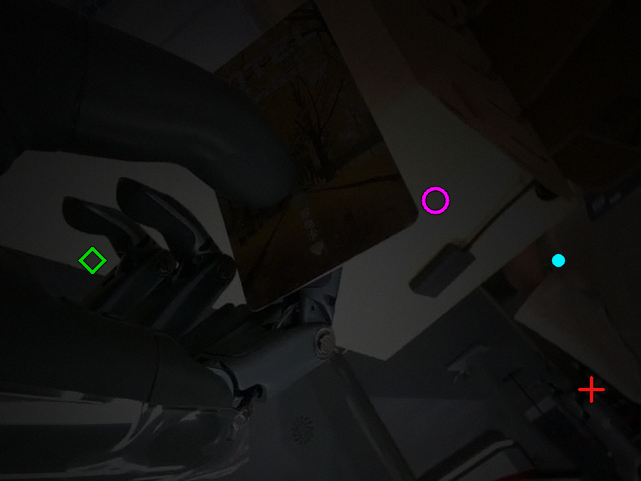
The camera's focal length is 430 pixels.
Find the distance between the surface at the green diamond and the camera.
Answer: 271 mm
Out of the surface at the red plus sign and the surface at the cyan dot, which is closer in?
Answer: The surface at the cyan dot
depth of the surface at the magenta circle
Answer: 425 mm
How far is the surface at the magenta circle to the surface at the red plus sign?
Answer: 1985 mm
